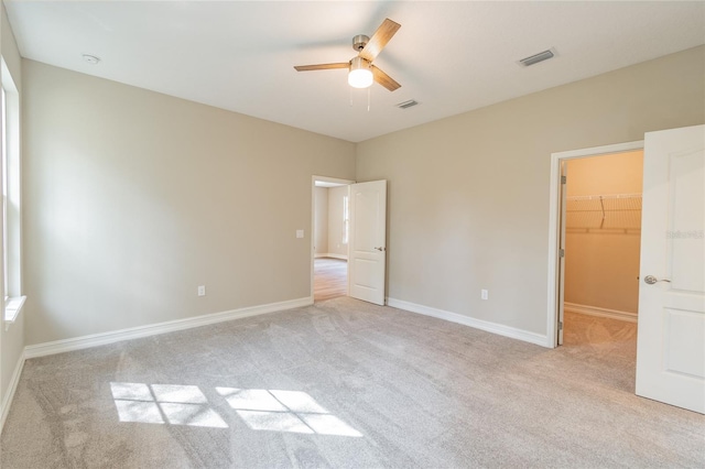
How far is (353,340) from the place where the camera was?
3539mm

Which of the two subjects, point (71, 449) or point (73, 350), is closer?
point (71, 449)

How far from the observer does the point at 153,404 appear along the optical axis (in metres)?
2.24

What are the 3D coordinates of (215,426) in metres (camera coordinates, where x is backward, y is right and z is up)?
(-2.01, -0.89, -1.25)

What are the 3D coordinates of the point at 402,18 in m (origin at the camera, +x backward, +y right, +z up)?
(-2.26, 0.37, 1.59)

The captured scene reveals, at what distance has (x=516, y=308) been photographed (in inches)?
145

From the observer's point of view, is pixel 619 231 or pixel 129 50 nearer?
pixel 129 50

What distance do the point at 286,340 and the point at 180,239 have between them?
5.94 feet

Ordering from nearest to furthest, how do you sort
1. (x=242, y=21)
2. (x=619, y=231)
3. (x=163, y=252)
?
(x=242, y=21)
(x=163, y=252)
(x=619, y=231)

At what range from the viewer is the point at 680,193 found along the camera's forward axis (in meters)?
2.29

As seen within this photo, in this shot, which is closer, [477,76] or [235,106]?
[477,76]

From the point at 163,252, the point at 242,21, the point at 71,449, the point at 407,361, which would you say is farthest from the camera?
the point at 163,252

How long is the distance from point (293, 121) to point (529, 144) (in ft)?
10.3

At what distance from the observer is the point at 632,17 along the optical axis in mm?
2221

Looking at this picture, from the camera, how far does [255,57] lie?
279 centimetres

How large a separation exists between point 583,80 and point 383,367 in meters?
3.51

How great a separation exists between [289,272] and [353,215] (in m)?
1.57

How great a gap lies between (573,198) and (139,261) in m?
6.20

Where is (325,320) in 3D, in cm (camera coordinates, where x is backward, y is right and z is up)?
(-424, -37, -119)

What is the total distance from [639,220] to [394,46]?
4.29 meters

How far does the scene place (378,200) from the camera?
5.15 metres

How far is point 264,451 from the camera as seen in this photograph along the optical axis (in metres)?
1.79

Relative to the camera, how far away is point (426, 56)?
276 centimetres
